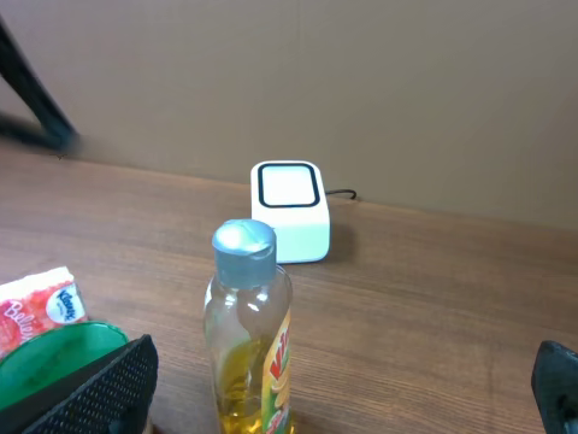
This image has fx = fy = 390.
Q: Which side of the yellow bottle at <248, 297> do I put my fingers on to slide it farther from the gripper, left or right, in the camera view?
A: right
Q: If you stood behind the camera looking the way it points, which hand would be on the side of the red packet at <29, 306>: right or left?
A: left
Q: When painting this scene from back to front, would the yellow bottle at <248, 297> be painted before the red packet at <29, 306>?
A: no
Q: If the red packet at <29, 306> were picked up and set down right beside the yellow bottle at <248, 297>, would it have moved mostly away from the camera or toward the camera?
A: toward the camera
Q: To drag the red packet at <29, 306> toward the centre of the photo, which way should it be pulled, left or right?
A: right
